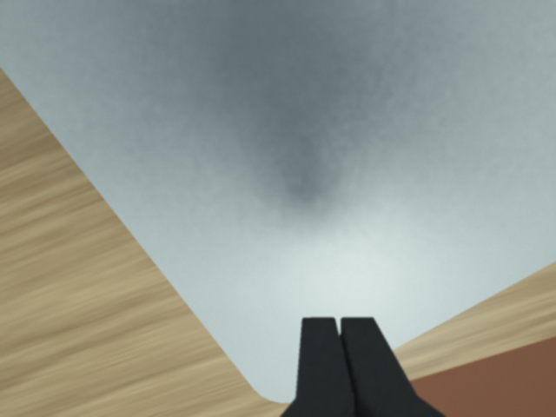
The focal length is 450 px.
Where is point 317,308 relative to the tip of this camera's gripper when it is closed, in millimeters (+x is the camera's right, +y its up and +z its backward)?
(-1, -4, -44)

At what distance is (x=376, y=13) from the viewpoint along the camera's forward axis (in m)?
0.123

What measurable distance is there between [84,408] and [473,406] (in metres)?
1.002

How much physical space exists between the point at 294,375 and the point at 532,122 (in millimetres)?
109

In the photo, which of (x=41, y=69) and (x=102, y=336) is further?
(x=102, y=336)

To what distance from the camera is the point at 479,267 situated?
0.140 metres

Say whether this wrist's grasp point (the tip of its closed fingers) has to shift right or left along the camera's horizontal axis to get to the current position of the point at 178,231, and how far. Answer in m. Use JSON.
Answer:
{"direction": "left", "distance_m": 0.045}

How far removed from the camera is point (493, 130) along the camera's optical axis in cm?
13.0

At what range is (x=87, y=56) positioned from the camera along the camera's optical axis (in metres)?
0.130

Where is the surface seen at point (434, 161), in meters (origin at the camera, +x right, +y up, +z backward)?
(0.046, 0.014, -0.133)

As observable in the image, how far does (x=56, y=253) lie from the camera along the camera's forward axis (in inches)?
5.80

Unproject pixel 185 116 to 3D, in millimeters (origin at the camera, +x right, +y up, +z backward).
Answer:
(-27, 27, -133)

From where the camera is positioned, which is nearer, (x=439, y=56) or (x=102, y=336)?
(x=439, y=56)

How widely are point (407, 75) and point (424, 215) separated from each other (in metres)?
0.042

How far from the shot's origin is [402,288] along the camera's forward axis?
0.144 meters

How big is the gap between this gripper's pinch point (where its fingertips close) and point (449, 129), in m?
0.069

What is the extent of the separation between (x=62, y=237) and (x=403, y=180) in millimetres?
110

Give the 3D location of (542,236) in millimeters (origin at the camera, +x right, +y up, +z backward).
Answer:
(81, -9, -137)

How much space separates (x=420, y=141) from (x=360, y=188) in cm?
2.2

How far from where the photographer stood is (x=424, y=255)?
0.461ft

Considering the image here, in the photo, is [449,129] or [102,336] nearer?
[449,129]

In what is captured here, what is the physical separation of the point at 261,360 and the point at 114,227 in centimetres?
6.6

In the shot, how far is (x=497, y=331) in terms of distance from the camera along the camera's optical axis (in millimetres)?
146

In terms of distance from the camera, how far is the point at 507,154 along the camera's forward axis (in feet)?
0.430
